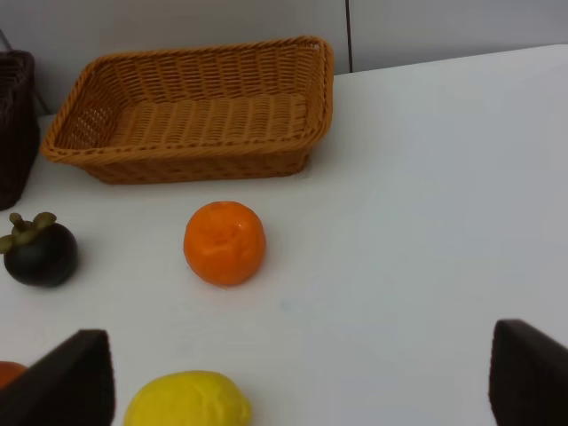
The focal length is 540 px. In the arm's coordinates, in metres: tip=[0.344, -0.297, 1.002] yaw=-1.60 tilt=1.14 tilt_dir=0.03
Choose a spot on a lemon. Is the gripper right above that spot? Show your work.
Lemon: pixel (188, 402)
Spot straight below the gripper: below the image
Offset right in the image ≈ -0.085 m
Offset up in the image ≈ 0.087 m
Image right, in the arm's axes = (cos(yaw), sin(yaw)) = (cos(-1.60), sin(-1.60)) = (-0.029, -1.000)
Image up, in the arm's axes = (-sin(yaw), cos(yaw)) = (1.000, -0.029)
Move = offset right · image right + offset up · image up = -0.085 · (-0.029, -1.000) + 0.087 · (1.000, -0.029) = (0.089, 0.082) m
New position = tip + move = (0.344, -0.297) + (0.089, 0.082) = (0.433, -0.215) m
Length of the move = √(0.089² + 0.082²) = 0.121 m
Lined up (within 0.02 m)? 0.121 ≥ 0.02, so no
